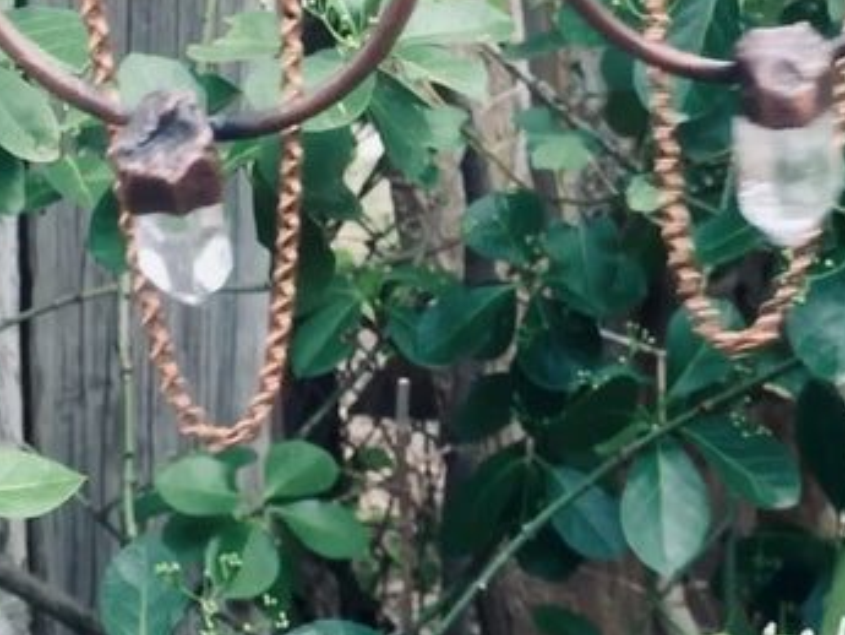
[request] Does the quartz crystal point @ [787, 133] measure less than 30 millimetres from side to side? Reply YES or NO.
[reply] YES.
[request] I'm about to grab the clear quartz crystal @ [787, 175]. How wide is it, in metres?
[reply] About 0.011 metres.
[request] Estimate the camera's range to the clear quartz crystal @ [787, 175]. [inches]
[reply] About 13.6 inches.
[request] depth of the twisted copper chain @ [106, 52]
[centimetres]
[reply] About 35.9 centimetres.
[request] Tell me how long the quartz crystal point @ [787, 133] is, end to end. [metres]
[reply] About 0.023 metres.
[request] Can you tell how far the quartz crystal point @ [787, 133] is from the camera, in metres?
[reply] About 0.344 metres.
